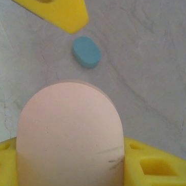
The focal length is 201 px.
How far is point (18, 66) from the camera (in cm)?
36.2
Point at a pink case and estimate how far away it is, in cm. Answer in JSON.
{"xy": [69, 140], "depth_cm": 7.1}
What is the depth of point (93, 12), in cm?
42.5
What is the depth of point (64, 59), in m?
0.38
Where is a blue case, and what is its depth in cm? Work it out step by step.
Pixel: (86, 51)
Edge pixels: (75, 40), (97, 64)
Size in pixels = √((97 - 75)² + (64 - 40)²) = 33 px
Actual size ≈ 6.0 cm
Depth = focal length · actual size / size in pixels = 201 · 6.0 / 33 = 36.5 cm
